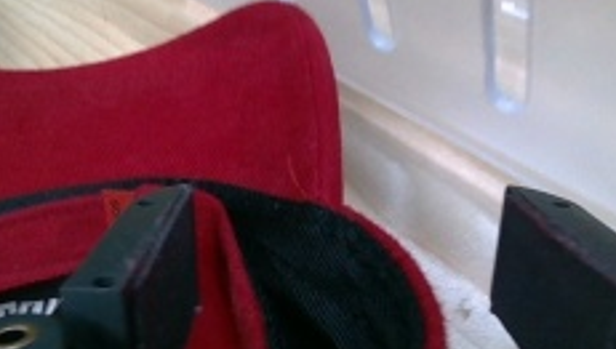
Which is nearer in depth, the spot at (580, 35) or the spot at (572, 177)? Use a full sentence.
Comparing how far the spot at (580, 35) and the spot at (572, 177) are from the camera, the nearer is the spot at (580, 35).

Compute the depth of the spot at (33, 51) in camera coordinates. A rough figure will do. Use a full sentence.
In this image, the depth of the spot at (33, 51) is roughly 9 inches.

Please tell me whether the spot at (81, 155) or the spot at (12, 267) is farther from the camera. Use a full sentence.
Of the two, the spot at (81, 155) and the spot at (12, 267), the farther is the spot at (81, 155).

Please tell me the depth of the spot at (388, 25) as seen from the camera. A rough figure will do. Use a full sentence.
The camera depth at the spot at (388, 25) is 6 inches.

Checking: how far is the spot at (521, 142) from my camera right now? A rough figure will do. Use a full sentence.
From the viewpoint of this photo, the spot at (521, 142) is 6 inches away.

